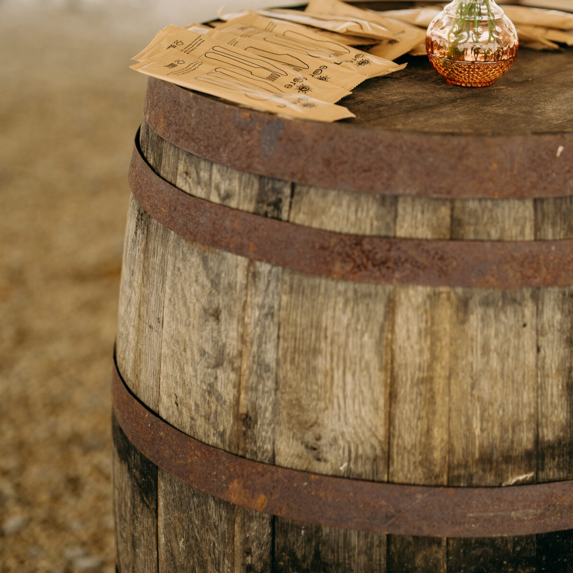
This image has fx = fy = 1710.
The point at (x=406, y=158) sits five feet from the camera.
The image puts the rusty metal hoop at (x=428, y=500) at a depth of five feet.
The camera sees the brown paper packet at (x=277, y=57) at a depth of six feet.
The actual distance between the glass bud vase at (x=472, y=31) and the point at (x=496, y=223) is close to one foot.
